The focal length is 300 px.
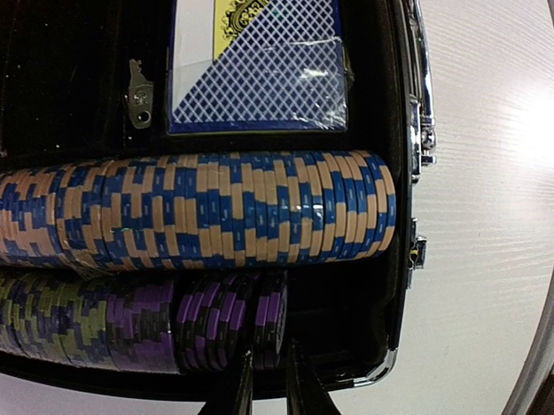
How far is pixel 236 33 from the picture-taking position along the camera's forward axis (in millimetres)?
96

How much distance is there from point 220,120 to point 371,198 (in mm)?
56

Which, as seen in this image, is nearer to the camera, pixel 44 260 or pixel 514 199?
pixel 44 260

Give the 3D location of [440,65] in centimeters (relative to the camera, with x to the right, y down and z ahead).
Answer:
(9.0, -7.7, 13.6)

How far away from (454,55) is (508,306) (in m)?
0.17

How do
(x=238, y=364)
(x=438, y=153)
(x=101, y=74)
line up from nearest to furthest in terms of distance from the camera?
(x=238, y=364) < (x=101, y=74) < (x=438, y=153)

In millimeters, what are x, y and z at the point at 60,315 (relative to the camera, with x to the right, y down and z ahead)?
(-76, 39, 83)

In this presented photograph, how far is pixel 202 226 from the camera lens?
84 mm

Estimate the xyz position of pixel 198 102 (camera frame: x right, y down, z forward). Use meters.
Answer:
(-0.027, -0.036, 0.098)

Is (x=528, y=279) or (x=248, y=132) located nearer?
(x=248, y=132)

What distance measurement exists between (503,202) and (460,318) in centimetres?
7.7

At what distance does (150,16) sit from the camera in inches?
3.99

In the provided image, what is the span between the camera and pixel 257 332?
95mm

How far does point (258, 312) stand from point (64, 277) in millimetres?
76

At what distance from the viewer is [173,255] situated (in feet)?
0.28

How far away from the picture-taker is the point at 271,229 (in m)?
0.09

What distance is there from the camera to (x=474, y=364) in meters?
0.17

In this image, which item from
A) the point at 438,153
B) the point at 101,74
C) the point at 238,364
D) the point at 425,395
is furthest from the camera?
the point at 425,395

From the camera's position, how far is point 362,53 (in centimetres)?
9.9

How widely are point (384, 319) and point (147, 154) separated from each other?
0.350ft

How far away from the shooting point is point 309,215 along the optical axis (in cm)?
8.7

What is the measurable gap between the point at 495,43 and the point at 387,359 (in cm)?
19.5

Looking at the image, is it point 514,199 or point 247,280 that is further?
point 514,199
